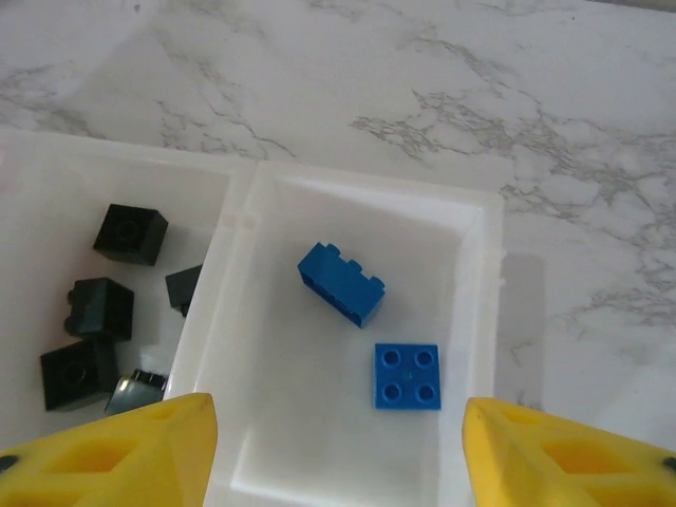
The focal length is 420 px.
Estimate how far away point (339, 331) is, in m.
0.251
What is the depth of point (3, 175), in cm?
21.0
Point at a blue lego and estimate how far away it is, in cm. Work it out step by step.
Pixel: (336, 279)
Endpoints: (306, 255), (375, 307)
Span in the image = sqrt((375 - 306)^2 + (307 - 255)^2) = 86 px
Real span ≈ 4.8 cm
Depth = focal length * real span / span in the image = 420 * 4.8 / 86 = 23.4 cm
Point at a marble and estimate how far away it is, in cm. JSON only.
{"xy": [539, 102], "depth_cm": 30.9}
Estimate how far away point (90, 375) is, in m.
0.224
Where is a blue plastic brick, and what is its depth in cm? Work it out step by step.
Pixel: (407, 385)
Endpoints: (373, 376), (438, 376)
Span in the image = 438 - 373 = 65 px
Real span ≈ 3.2 cm
Depth = focal length * real span / span in the image = 420 * 3.2 / 65 = 20.7 cm
